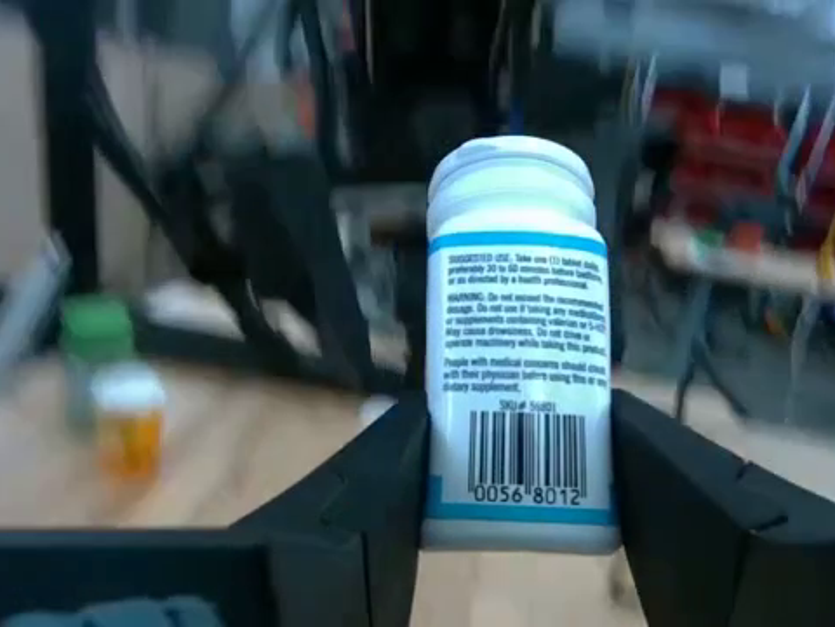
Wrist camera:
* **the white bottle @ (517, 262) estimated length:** 0.074 m
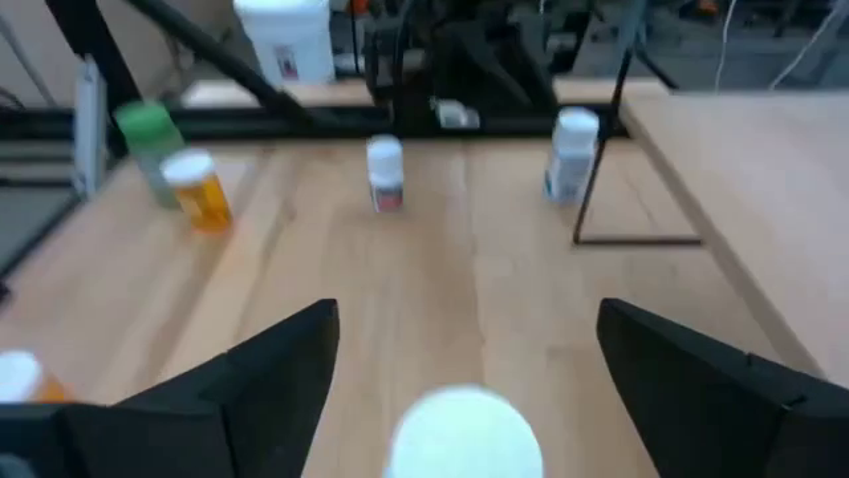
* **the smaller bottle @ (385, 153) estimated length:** 0.075 m
